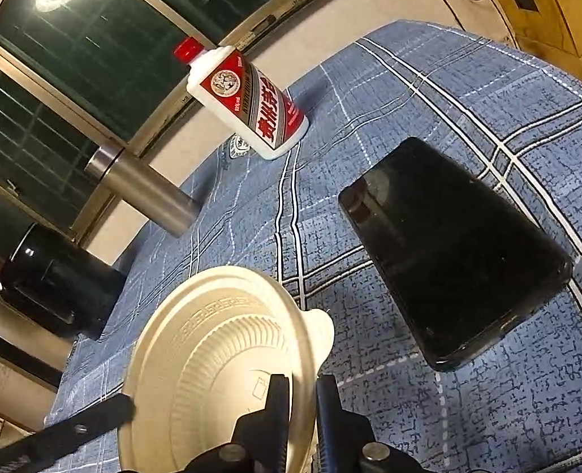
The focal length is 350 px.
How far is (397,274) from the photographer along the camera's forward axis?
0.173 m

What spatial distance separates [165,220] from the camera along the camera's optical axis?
0.500 meters

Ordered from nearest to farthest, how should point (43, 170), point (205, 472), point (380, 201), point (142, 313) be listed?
point (205, 472), point (380, 201), point (142, 313), point (43, 170)

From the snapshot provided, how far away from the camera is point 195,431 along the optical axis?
158mm

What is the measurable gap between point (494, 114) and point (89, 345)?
0.746 meters

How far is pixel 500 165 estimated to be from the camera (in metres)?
0.166

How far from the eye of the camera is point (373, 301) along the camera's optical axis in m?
0.182

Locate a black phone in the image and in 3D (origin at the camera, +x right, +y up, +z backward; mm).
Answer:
(454, 251), at (79, -5, -155)

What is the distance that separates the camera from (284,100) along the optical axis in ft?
1.322

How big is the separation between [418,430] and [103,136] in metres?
1.670

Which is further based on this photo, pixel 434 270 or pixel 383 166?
pixel 383 166

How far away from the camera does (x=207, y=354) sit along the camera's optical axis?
0.181 m

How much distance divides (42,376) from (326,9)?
242.3 cm

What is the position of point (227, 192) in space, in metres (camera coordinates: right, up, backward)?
(-0.086, 0.061, -0.468)

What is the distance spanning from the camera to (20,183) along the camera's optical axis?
1.503 metres

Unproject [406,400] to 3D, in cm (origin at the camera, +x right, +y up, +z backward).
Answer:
(5.1, -7.0, -13.3)

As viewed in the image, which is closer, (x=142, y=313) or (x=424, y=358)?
(x=424, y=358)

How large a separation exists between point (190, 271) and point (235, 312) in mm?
246
